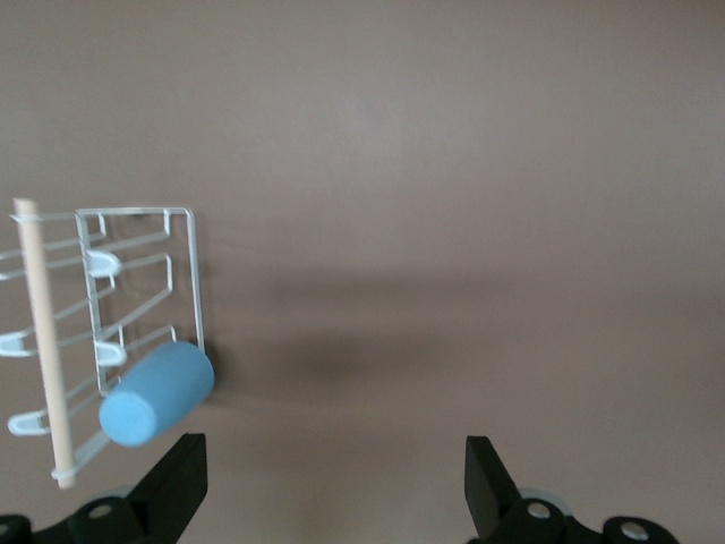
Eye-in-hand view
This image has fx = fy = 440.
Between the dowel located at (44, 353) and the cup located at (156, 394), the one that lies farther from the camera is the cup.
In camera coordinates, the point at (663, 304) has a depth of 51.9 cm.
The distance from the camera to the point at (508, 64) is 47.0 cm.
The camera sees the point at (159, 445) at a depth of 56.7 cm.
The range from the camera to the point at (368, 143) is 48.8 cm.
